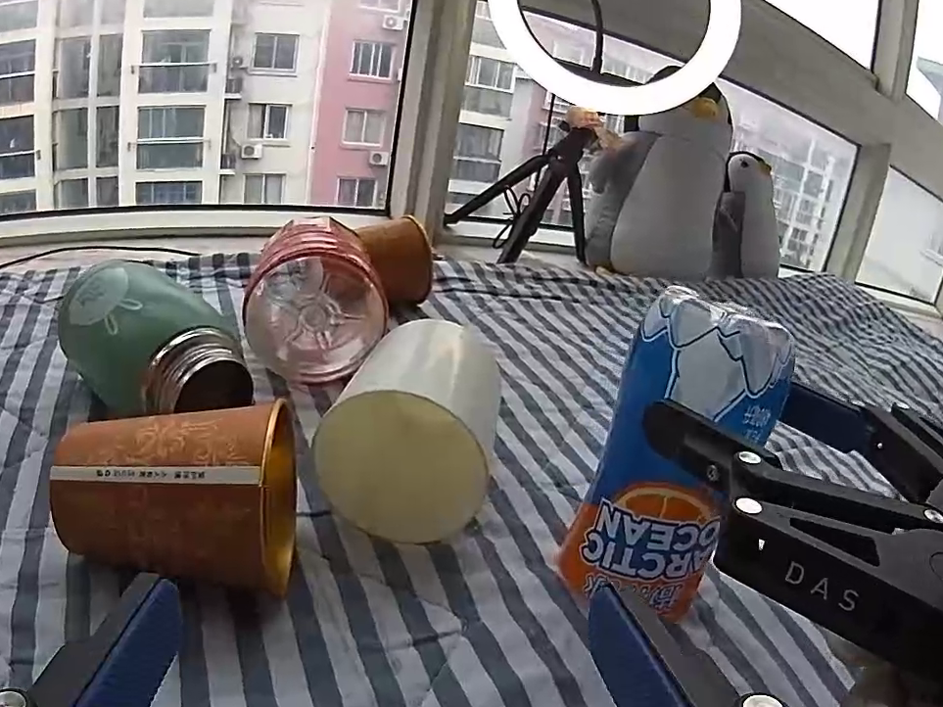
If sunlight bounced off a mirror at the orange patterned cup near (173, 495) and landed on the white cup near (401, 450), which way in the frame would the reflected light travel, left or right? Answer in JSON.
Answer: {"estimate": "right"}
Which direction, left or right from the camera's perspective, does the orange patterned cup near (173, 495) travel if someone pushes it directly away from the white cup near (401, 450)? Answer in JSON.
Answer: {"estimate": "left"}
